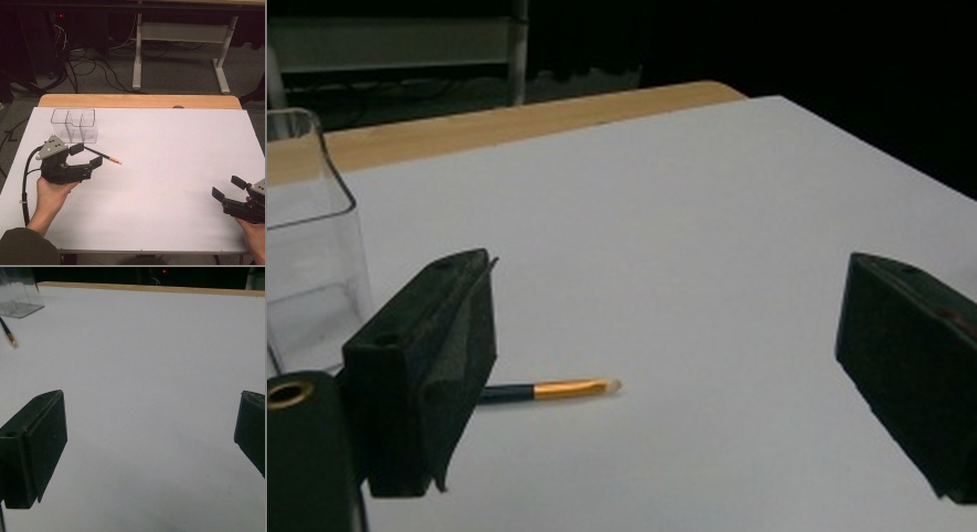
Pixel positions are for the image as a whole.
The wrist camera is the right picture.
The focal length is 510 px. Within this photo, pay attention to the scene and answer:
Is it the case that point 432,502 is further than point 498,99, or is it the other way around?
point 498,99

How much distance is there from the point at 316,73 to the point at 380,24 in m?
0.531

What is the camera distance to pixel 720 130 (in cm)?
53.3

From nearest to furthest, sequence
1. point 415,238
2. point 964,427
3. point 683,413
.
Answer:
point 964,427 → point 683,413 → point 415,238

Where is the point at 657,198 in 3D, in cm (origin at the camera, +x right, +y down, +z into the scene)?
(2.8, -5.4, 40.8)

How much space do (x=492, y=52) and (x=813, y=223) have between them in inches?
62.99

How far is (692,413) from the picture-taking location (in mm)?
257

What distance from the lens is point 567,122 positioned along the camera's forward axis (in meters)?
0.525

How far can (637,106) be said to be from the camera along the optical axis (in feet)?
1.936

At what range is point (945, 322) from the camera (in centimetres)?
7.4

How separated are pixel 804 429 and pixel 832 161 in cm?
35.1

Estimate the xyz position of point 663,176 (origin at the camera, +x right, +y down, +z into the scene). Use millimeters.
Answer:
(36, -76, 434)

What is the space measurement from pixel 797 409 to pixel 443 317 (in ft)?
0.785

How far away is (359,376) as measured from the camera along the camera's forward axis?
0.065m

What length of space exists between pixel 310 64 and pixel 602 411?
161.5cm

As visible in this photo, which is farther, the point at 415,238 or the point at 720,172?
the point at 720,172

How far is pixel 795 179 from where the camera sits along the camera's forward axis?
0.477 m

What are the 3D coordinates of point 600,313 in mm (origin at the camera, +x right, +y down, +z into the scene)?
(-12, 27, 299)

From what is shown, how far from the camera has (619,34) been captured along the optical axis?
8.030 feet

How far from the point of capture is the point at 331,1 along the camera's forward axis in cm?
143.1

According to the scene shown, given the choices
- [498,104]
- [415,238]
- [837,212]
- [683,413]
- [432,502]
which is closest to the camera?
[432,502]

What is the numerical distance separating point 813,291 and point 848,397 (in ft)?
0.286

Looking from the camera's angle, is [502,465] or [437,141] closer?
[502,465]
